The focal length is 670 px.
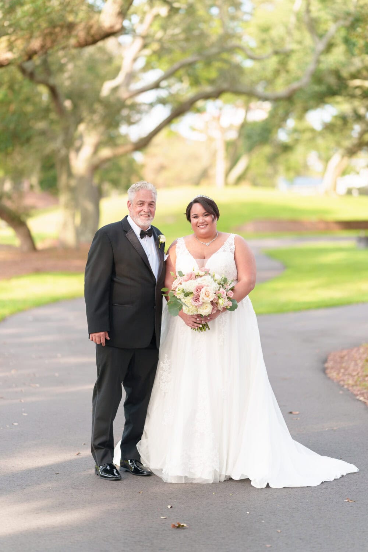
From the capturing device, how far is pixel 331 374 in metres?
9.24

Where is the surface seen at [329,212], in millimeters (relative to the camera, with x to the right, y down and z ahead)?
(11909, -5208, 55094)

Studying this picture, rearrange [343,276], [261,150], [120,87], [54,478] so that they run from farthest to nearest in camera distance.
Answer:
1. [261,150]
2. [120,87]
3. [343,276]
4. [54,478]

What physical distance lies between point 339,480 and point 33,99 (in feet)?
73.3

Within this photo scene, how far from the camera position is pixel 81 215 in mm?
29125

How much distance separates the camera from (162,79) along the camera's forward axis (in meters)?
25.4

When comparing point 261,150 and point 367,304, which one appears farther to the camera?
point 261,150

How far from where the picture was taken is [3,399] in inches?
306

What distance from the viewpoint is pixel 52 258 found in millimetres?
26375

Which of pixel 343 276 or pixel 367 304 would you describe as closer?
pixel 367 304

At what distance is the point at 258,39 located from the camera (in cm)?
3300

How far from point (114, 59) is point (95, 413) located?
2728 centimetres

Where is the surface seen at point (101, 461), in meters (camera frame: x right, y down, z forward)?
(-0.66, 1.48, 5.38)

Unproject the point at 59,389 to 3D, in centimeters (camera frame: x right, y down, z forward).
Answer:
(-153, 139, 825)

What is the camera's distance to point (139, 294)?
17.7ft

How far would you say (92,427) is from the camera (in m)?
5.44

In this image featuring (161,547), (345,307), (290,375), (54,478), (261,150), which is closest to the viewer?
(161,547)

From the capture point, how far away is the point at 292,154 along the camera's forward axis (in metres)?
60.6

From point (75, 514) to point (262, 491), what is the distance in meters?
1.43

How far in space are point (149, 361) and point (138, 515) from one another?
53.6 inches

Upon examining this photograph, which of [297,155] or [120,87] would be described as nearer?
[120,87]

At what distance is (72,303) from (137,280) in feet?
36.5

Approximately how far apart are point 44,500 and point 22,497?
18 cm
